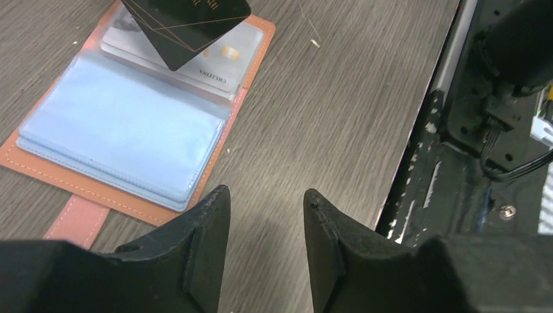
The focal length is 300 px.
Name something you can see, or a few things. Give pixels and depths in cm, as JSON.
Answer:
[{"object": "black base rail", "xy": [463, 163], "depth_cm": 22.5}]

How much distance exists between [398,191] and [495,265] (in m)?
0.18

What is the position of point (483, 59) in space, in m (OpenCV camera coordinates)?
(0.168, -0.079, 0.244)

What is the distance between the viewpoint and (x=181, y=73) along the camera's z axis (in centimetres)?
18.8

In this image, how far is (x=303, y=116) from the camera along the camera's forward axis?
208 mm

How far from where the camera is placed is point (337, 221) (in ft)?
0.32

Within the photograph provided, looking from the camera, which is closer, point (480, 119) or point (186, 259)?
point (186, 259)

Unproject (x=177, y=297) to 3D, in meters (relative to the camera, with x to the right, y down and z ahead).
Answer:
(-0.022, 0.031, 0.065)

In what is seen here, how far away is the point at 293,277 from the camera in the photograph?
173mm

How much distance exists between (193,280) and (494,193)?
22.9 cm

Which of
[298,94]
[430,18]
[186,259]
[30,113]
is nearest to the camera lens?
[186,259]

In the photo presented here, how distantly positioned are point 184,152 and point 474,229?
0.20m

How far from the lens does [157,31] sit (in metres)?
0.15

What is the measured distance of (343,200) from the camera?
0.640 feet

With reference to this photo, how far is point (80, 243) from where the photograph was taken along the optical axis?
0.498ft

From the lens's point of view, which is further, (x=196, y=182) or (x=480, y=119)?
(x=480, y=119)

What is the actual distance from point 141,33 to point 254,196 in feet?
0.41

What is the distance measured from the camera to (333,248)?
0.08 metres
